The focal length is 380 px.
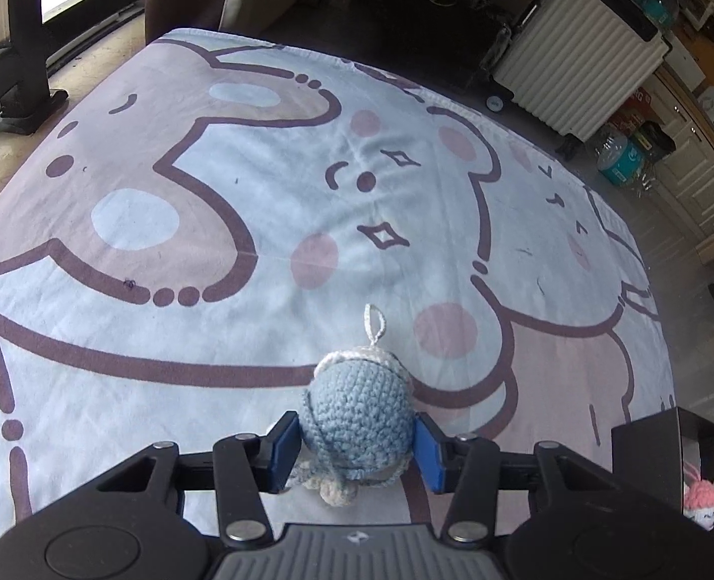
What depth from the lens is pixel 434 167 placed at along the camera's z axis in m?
0.328

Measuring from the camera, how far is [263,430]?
0.169m

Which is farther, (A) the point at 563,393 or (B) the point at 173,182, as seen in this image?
(A) the point at 563,393

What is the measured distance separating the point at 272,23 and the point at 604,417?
0.976 metres

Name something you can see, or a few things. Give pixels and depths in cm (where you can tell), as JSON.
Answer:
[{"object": "cartoon-print cloth", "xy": [156, 218], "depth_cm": 20.8}, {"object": "pink crochet doll", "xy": [706, 495]}, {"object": "blue crochet toy", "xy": [358, 420], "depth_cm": 12.8}]

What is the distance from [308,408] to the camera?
13.6cm

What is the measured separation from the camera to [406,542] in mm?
54

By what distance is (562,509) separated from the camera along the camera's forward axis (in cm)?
5.7

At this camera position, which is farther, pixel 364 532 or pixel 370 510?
pixel 370 510

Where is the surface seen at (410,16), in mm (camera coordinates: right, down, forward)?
(121, -636, 690)

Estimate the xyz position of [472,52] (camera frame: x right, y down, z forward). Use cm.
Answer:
(27.6, -58.7, 75.2)

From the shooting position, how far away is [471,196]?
0.327 m

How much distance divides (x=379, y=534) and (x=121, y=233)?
0.717 feet

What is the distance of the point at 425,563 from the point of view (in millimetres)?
48

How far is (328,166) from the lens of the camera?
27.9 cm

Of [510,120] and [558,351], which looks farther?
[510,120]

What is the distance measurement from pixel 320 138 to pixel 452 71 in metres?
0.715

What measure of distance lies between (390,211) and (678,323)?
1122 millimetres
